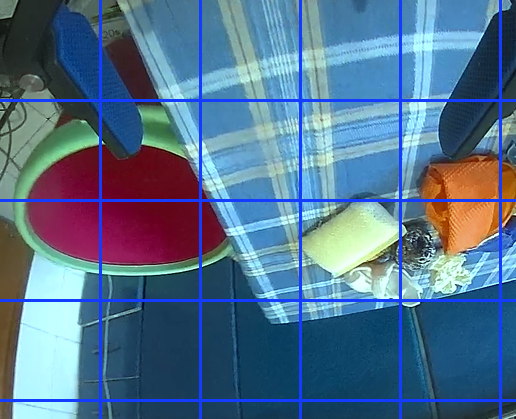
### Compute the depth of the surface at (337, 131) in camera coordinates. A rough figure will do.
Approximately 236 millimetres

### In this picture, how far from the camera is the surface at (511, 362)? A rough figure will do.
Approximately 533 millimetres

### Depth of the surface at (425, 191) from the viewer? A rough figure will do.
Approximately 269 millimetres

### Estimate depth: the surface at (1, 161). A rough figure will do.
Approximately 888 millimetres

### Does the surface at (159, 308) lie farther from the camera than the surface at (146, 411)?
Yes

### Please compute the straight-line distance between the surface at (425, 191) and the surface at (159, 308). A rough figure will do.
Approximately 1017 millimetres

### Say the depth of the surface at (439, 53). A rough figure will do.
Approximately 183 millimetres

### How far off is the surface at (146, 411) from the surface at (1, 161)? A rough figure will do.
Approximately 909 millimetres

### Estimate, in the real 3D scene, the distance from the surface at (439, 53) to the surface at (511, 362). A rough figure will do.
Approximately 674 millimetres

